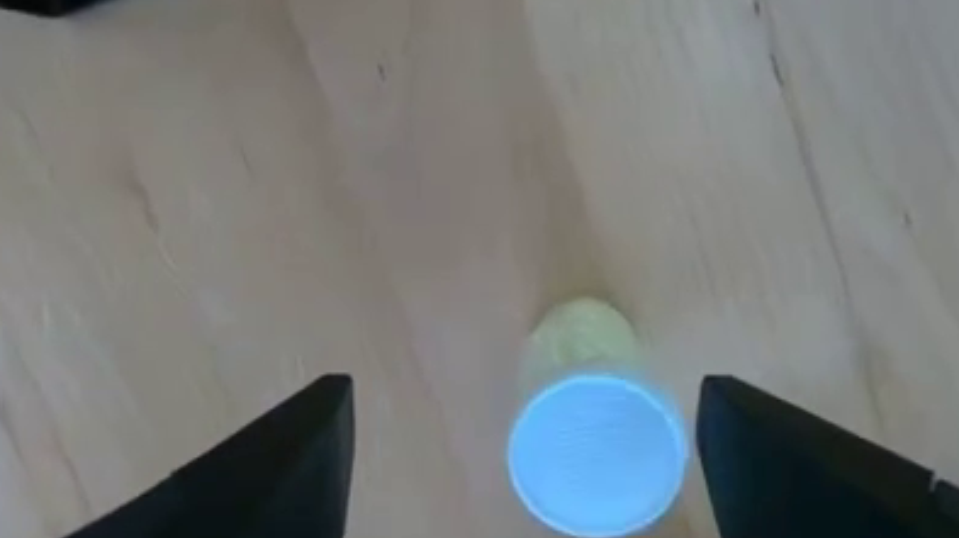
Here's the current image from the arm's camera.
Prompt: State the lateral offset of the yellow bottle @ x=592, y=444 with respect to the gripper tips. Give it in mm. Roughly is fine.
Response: 8 right

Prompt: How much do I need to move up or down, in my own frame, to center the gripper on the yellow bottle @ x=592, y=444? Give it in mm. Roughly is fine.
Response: 10 down

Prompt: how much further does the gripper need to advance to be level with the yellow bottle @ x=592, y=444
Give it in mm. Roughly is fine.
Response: 6

